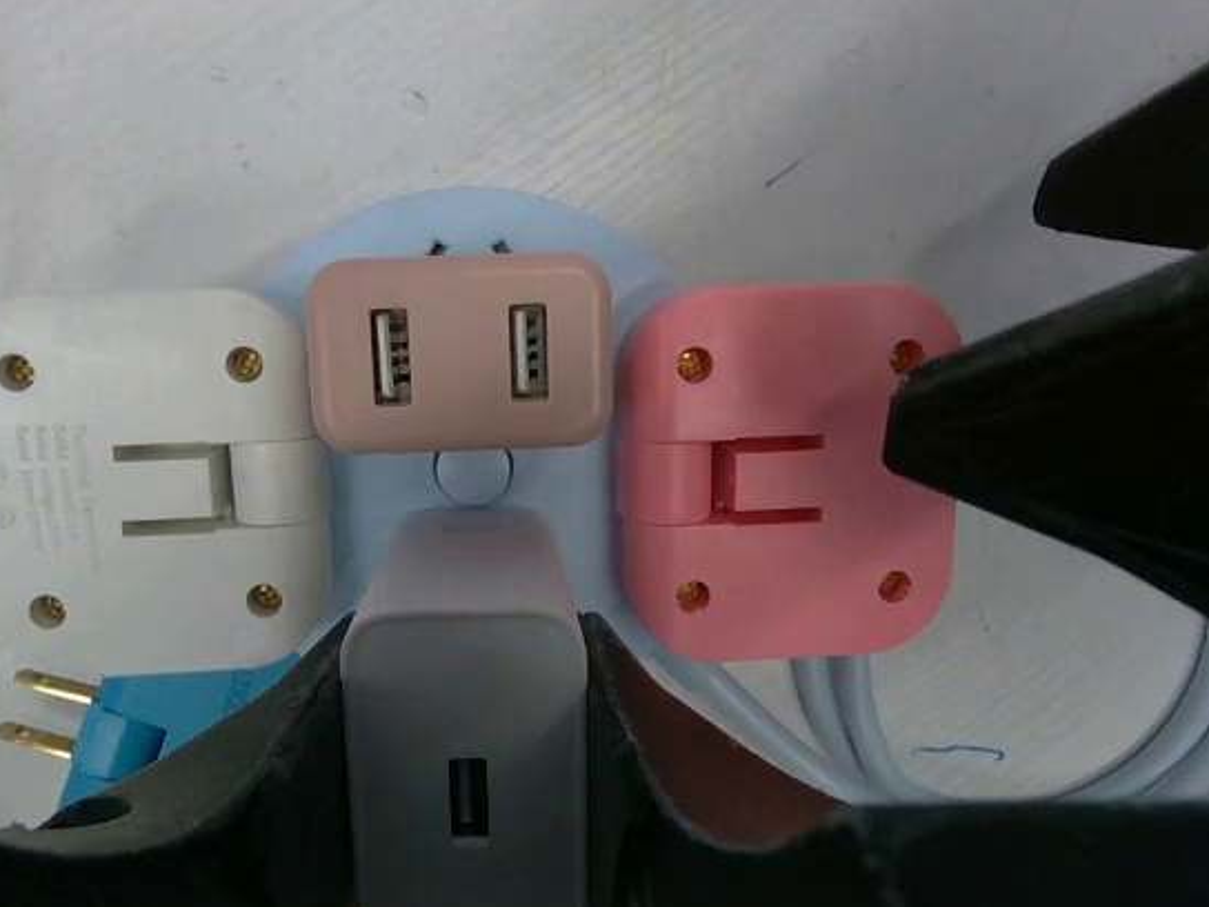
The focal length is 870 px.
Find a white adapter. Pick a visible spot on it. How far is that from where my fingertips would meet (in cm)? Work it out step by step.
Where the fingertips would meet: pixel (479, 626), depth ≈ 14.8 cm
White adapter: pixel (145, 454), depth ≈ 14.1 cm
Forward = object depth - fingertip depth = 14.1 - 14.8 = -0.7 cm
Right of the fingertips ≈ -5.4 cm
Down from the fingertips ≈ -2.9 cm
Distance = √(forward² + right² + down²) = √((-0.7)² + (-5.4)² + (-2.9)²) = 6.2 cm
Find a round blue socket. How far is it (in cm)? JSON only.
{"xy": [565, 485], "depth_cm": 17.4}
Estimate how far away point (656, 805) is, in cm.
7.0
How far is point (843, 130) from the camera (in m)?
0.194
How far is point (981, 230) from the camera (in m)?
0.198
